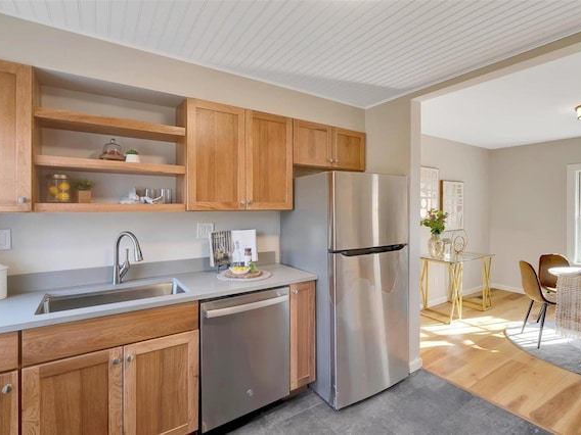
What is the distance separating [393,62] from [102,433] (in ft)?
8.93

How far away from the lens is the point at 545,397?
207 centimetres

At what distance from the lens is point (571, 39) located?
156 centimetres

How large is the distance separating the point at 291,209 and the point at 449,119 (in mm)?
2374

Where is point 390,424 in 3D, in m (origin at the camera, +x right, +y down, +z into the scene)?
(0.64, 1.33, 1.85)

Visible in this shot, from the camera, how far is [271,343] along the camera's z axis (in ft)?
6.33

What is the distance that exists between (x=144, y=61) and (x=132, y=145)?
0.54m

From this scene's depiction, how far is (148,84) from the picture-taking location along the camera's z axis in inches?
73.3

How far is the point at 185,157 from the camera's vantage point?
1.91 m

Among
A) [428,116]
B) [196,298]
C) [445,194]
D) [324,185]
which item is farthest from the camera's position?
[445,194]

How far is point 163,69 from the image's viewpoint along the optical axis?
1907mm

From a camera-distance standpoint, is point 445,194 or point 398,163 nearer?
point 398,163

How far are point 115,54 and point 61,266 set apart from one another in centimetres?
132

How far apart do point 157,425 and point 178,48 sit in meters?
2.19

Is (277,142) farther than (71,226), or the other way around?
(277,142)

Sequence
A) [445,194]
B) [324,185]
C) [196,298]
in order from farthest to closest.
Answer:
1. [445,194]
2. [324,185]
3. [196,298]

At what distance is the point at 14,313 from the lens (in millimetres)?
1376

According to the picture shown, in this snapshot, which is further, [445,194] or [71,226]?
[445,194]

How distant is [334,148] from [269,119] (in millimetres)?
662

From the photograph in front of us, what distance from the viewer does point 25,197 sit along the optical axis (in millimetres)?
1514

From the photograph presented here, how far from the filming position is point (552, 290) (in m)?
3.25

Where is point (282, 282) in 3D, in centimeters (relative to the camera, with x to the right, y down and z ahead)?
(-5, 44, 196)

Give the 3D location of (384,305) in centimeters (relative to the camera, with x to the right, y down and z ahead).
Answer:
(70, 66, 216)
